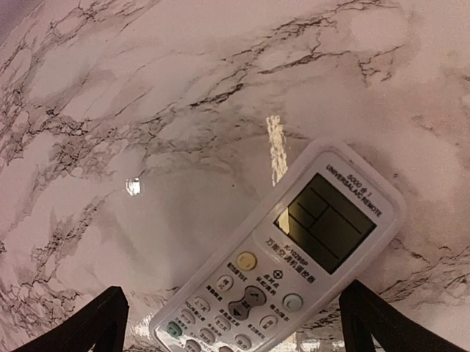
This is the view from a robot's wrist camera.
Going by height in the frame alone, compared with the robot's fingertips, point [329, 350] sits lower.
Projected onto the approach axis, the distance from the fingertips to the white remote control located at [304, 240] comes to 0.4 inches.
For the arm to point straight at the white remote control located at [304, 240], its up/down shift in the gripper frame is 1.0 inches up.
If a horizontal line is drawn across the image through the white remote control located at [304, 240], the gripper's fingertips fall below it.
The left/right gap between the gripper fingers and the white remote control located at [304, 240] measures 1.0 inches to the right.
